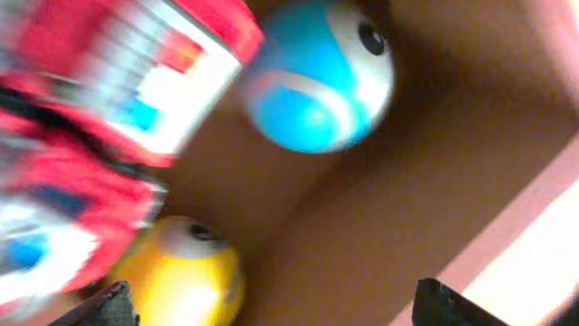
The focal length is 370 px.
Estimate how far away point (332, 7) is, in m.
0.14
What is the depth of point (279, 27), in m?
0.14
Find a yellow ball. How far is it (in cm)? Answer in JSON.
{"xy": [180, 271], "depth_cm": 14.9}
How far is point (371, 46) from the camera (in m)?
0.14
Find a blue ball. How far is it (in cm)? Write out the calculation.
Position in the image: (318, 82)
Endpoints: (294, 150), (347, 4)
Size in pixels = √((347 - 294)² + (150 - 4)²) = 155 px
Physical size ≈ 6.0 cm
Depth = focal length · physical size / size in pixels = 370 · 6.0 / 155 = 14.3 cm
